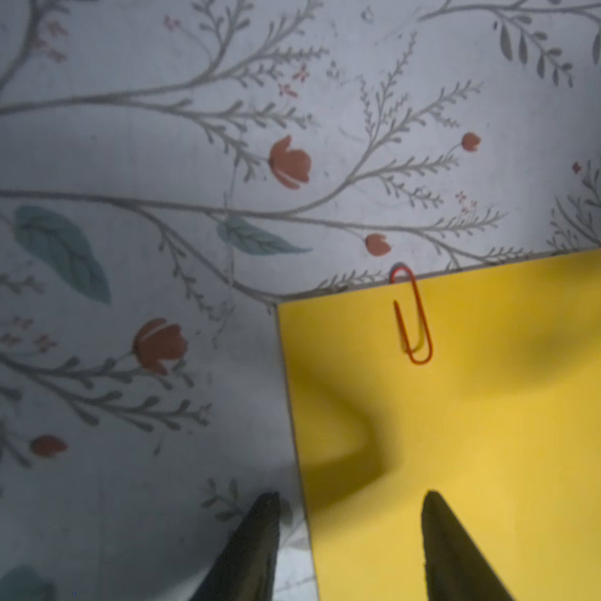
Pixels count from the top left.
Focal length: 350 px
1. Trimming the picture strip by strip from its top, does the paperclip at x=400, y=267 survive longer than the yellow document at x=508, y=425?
no
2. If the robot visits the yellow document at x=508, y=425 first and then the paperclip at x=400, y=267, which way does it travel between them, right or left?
left
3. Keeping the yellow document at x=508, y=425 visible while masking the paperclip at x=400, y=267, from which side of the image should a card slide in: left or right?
left
